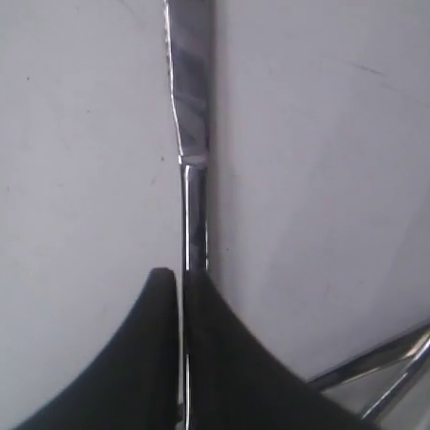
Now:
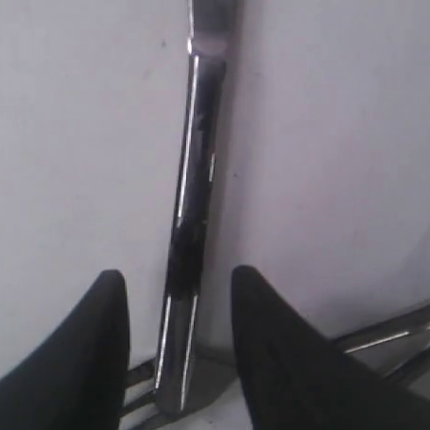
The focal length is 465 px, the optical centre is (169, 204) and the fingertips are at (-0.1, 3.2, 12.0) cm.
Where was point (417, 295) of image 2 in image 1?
[385, 331]
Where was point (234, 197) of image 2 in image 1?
[229, 267]
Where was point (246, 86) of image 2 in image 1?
[225, 184]
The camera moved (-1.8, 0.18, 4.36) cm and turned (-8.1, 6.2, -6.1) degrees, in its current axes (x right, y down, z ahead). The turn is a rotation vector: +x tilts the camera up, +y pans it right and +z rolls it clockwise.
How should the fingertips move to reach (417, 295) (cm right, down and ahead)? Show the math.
Match in image 1: (385, 331)
Lens distortion: small
Without the rotation = (385, 331) rotated by (8.1, -6.2, 6.1) degrees = (311, 277)
Shift in x = 311 - 417 = -106 px
Pixels from centre = 311 - 169 = 142 px
Depth = (focal length * move right - pixels from centre * move ahead) / shift = (465 * (-1.8) - 142 * 4.36) / (-106) = (-837 - 619.12) / (-106) = -1456.12 / (-106) = 13.7 cm
Right of the camera = (x - centre x) * depth / focal length = (417 - 169) * 13.7 / 465 = 7.3 cm
Down from the camera = (y - centre y) * depth / focal length = (295 - 204) * 13.7 / 465 = 2.7 cm
From the fingertips = (right, down, depth) - fingertips = (7.3, 2.7, 13.7) - (-0.1, 3.2, 12.0) = (7.4, -0.5, 1.7) cm
Would the fingertips close on that exact spot? no
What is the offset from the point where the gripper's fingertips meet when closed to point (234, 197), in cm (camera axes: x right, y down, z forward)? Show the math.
Match in image 1: (229, 267)
Lens distortion: small
Without the rotation = (229, 267) rotated by (8.1, -6.2, 6.1) degrees = (175, 204)
Shift in x = 175 - 234 = -59 px
Pixels from centre = 175 - 169 = 6 px
Depth = (focal length * move right - pixels from centre * move ahead) / shift = (465 * (-1.8) - 6 * 4.36) / (-59) = (-837 - 26.16) / (-59) = -863.16 / (-59) = 14.6 cm
Right of the camera = (x - centre x) * depth / focal length = (234 - 169) * 14.6 / 465 = 2.0 cm
Down from the camera = (y - centre y) * depth / focal length = (197 - 204) * 14.6 / 465 = -0.2 cm
From the fingertips = (right, down, depth) - fingertips = (2.0, -0.2, 14.6) - (-0.1, 3.2, 12.0) = (2.1, -3.4, 2.6) cm
Would the fingertips close on that exact spot? no
